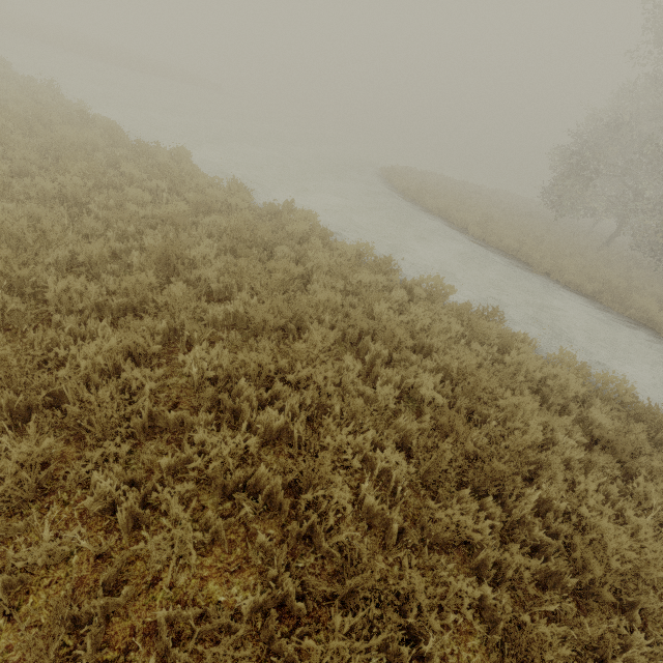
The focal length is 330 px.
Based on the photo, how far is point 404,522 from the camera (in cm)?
335

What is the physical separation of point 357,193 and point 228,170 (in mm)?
6357

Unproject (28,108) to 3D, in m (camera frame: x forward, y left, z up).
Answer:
(9.59, 8.76, 6.46)

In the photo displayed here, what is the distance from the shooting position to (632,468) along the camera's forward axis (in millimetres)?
4695

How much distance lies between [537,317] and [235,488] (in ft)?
31.6

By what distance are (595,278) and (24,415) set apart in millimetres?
17355

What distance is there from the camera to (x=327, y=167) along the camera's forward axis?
1991 cm

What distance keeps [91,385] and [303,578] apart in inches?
98.5

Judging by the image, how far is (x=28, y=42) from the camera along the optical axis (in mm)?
25750

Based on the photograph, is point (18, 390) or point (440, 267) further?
point (440, 267)

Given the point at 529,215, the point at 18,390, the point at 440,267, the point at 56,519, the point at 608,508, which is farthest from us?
the point at 529,215

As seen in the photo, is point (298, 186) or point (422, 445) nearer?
point (422, 445)

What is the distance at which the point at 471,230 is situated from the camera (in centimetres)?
1530

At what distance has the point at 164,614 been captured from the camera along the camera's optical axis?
86.7 inches

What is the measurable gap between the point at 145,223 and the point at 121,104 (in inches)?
673

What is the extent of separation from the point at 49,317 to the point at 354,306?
461cm

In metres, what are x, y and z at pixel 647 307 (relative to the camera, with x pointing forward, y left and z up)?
(12.25, -11.69, 0.90)

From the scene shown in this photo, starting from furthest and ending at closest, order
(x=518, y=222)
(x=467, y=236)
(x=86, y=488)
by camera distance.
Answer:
(x=518, y=222), (x=467, y=236), (x=86, y=488)

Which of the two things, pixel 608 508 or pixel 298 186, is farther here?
pixel 298 186

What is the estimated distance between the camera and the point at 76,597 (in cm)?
226

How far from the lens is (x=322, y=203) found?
522 inches

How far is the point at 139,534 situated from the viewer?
2645mm
